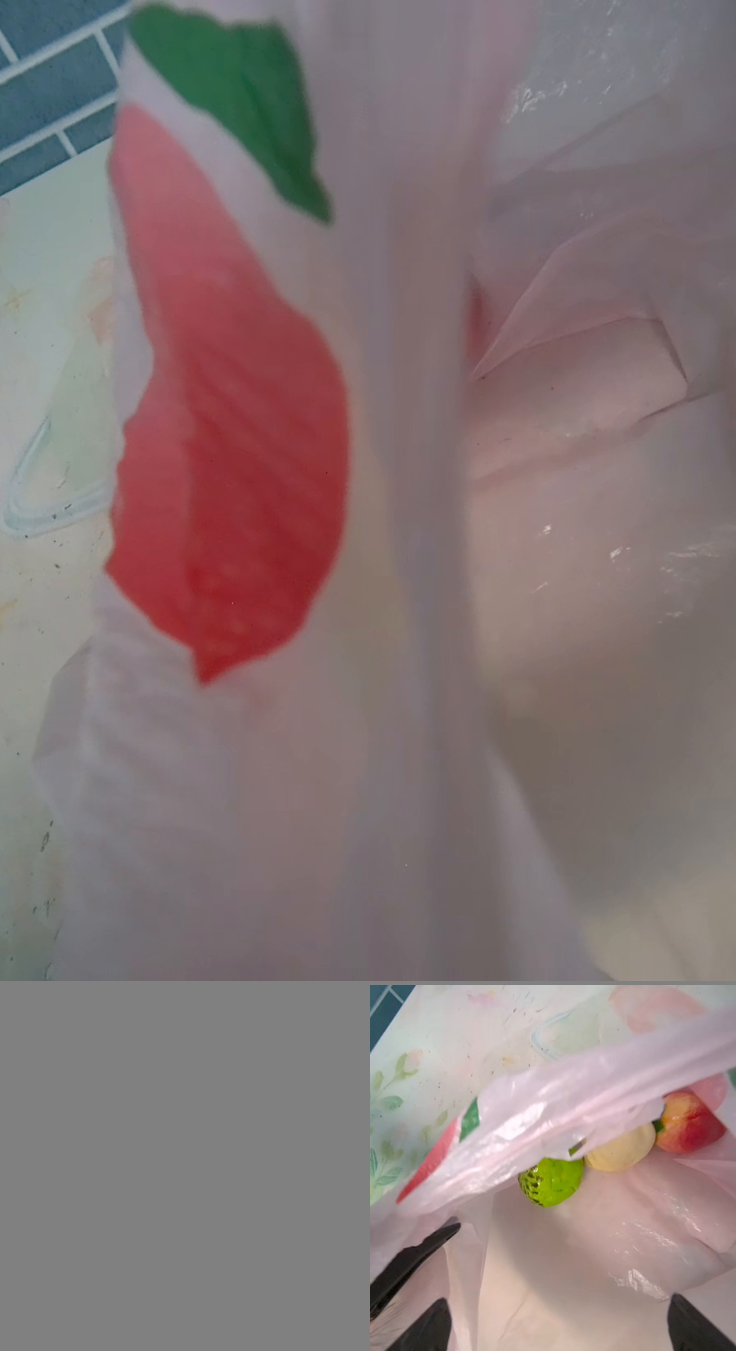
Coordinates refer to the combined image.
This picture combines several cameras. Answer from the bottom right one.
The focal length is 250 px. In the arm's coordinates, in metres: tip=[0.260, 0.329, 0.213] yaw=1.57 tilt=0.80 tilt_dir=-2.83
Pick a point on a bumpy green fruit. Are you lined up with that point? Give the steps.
Bumpy green fruit: at (551, 1181)
Spot straight below the gripper: (605, 1265)
Error right in the image ≈ -0.044 m
Error up in the image ≈ 0.080 m
Image right, in the arm's axes = (cos(yaw), sin(yaw)) = (cos(1.57), sin(1.57)) = (0.001, 1.000)
Image up, in the arm's axes = (-sin(yaw), cos(yaw)) = (-1.000, 0.001)
Move = error right × image right + error up × image up = -0.044 × (0.001, 1.000) + 0.080 × (-1.000, 0.001) = (-0.080, -0.044) m
Target = tip + move = (0.260, 0.329) + (-0.080, -0.044) = (0.180, 0.285) m
Distance to move = √((-0.080)² + (-0.044)²) = 0.091 m
Lined up (within 0.02 m)? 0.091 ≥ 0.02, so no
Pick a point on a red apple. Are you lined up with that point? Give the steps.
Red apple: at (692, 1123)
Spot straight below the gripper: (605, 1265)
Error right in the image ≈ 0.094 m
Error up in the image ≈ 0.122 m
Image right, in the arm's axes = (cos(yaw), sin(yaw)) = (cos(1.57), sin(1.57)) = (0.001, 1.000)
Image up, in the arm's axes = (-sin(yaw), cos(yaw)) = (-1.000, 0.001)
Move = error right × image right + error up × image up = 0.094 × (0.001, 1.000) + 0.122 × (-1.000, 0.001) = (-0.122, 0.094) m
Target = tip + move = (0.260, 0.329) + (-0.122, 0.094) = (0.138, 0.423) m
Distance to move = √((-0.122)² + 0.094²) = 0.154 m
Lined up (within 0.02 m)? 0.154 ≥ 0.02, so no
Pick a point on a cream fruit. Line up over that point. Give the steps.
Cream fruit: at (622, 1150)
Spot straight below the gripper: (605, 1265)
Error right in the image ≈ 0.029 m
Error up in the image ≈ 0.103 m
Image right, in the arm's axes = (cos(yaw), sin(yaw)) = (cos(1.57), sin(1.57)) = (0.001, 1.000)
Image up, in the arm's axes = (-sin(yaw), cos(yaw)) = (-1.000, 0.001)
Move = error right × image right + error up × image up = 0.029 × (0.001, 1.000) + 0.103 × (-1.000, 0.001) = (-0.103, 0.029) m
Target = tip + move = (0.260, 0.329) + (-0.103, 0.029) = (0.157, 0.358) m
Distance to move = √((-0.103)² + 0.029²) = 0.107 m
Lined up before moving (within 0.02 m)? 0.107 ≥ 0.02, so no
